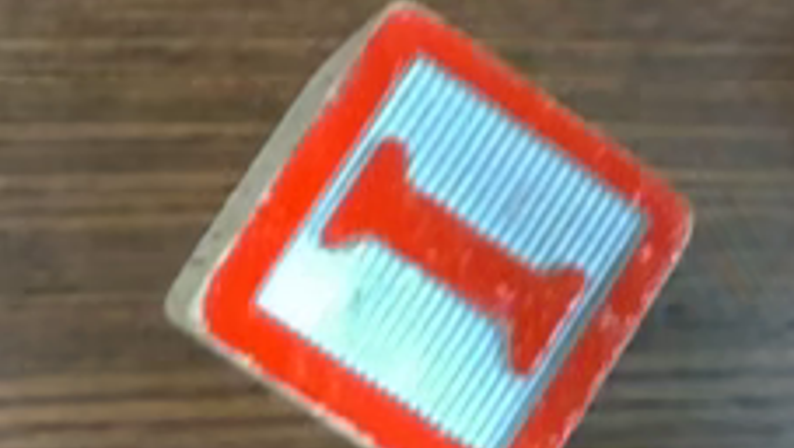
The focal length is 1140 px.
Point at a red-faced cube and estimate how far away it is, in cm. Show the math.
Location: (431, 264)
Edges: (331, 421), (548, 95)
Apparent span = √((548 − 331)² + (421 − 95)²) = 392 px
Physical span ≈ 3.0 cm
Depth = focal length × physical span / apparent span = 1140 × 3.0 / 392 = 8.7 cm
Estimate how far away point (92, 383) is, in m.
0.113
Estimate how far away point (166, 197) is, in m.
0.115
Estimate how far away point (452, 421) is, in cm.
8.6
